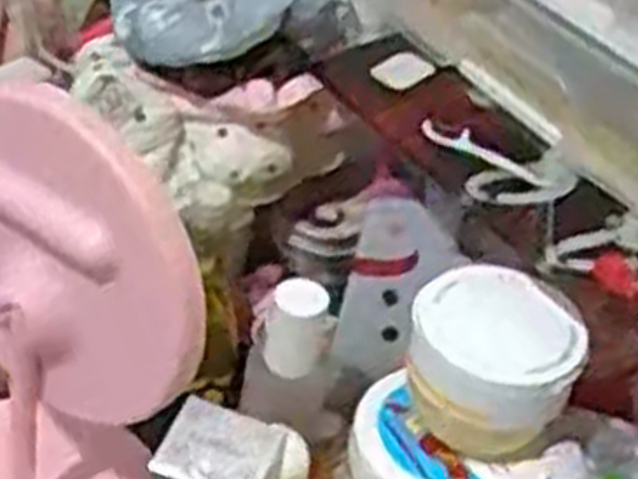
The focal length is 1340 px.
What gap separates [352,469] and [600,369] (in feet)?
0.476

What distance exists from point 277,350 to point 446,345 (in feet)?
0.286

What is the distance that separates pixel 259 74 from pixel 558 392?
0.744 ft

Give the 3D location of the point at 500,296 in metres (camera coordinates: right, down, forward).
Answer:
(0.083, 0.027, 0.640)

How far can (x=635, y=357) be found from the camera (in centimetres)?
74.0

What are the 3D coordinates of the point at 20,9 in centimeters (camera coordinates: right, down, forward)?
(-22.4, -17.3, 99.1)

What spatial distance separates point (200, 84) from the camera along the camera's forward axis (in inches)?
28.04

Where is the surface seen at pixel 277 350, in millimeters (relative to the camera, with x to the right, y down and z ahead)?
(-22, 56, 673)

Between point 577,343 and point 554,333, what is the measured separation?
11 mm

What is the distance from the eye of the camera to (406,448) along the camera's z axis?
666mm

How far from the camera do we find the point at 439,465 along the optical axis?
663 mm

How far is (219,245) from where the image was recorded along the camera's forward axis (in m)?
0.762

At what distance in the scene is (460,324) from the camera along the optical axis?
0.640m

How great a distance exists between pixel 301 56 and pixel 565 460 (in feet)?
0.806

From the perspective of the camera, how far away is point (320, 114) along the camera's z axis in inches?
28.99

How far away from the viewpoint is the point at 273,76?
71.4cm

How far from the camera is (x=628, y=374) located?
73.7cm
